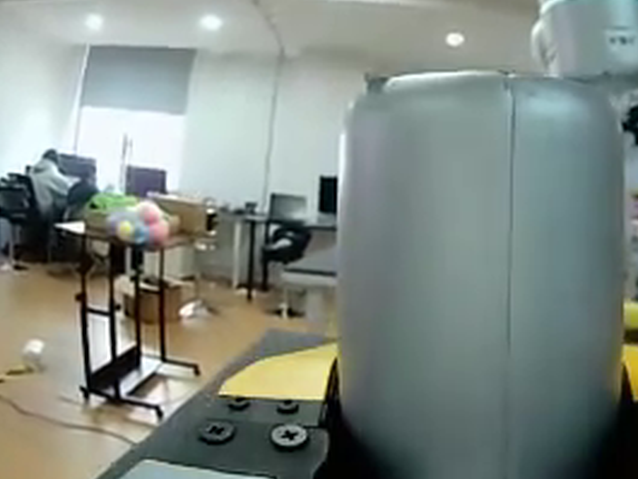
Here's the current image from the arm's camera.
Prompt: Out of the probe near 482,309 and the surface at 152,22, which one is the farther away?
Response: the surface at 152,22

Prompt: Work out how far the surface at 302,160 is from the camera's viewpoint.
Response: 4.88 meters

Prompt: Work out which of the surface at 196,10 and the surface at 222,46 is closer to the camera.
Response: the surface at 196,10

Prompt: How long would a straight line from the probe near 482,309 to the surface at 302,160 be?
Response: 4.88 meters

